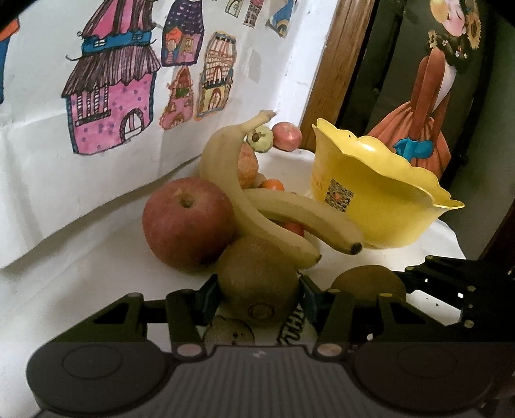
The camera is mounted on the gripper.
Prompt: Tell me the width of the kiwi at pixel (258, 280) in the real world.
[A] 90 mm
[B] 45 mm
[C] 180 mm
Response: B

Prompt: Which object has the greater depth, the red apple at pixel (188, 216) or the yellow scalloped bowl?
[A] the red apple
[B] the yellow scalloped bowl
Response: B

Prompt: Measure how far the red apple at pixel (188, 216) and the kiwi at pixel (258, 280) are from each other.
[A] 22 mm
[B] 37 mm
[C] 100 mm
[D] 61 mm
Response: D

